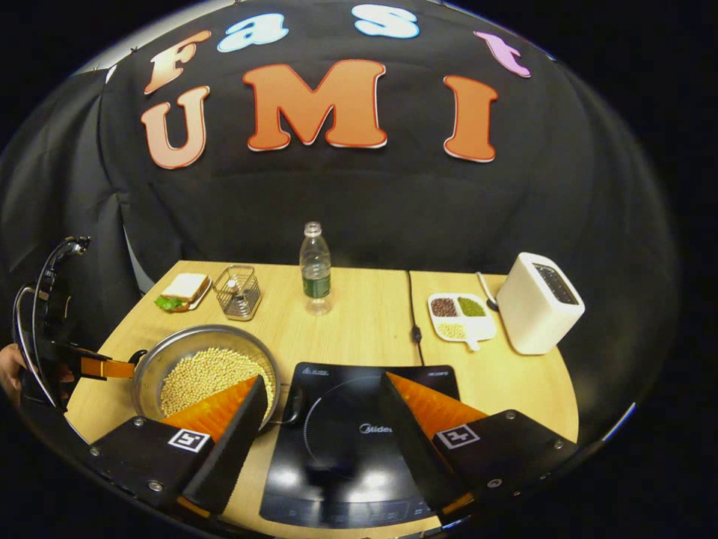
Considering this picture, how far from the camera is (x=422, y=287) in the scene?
0.650 metres

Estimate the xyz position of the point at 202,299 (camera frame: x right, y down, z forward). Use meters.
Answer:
(-0.414, 0.090, 0.532)

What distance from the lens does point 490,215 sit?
54.1 cm

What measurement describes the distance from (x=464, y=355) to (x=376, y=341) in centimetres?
19.8

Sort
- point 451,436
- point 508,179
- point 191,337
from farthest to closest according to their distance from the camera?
point 508,179 > point 191,337 > point 451,436

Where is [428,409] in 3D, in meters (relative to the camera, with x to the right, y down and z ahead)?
(0.038, 0.077, 0.097)

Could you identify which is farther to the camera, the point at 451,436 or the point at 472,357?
the point at 472,357

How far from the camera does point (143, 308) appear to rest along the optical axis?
18.23 inches

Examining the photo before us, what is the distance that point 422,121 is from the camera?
40.4cm

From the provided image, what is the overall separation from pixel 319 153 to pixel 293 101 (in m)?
0.152

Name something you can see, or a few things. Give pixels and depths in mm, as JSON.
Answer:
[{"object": "pot", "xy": [204, 370], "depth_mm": 322}]

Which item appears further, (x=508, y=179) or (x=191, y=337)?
(x=508, y=179)

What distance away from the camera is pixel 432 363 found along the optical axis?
43.1 centimetres

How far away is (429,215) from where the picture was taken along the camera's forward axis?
21.97 inches

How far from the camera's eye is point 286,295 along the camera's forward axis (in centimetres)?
59.0

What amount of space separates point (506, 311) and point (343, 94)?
0.661m

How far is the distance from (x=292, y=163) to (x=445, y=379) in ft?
1.929

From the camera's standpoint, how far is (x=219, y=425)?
0.069 meters
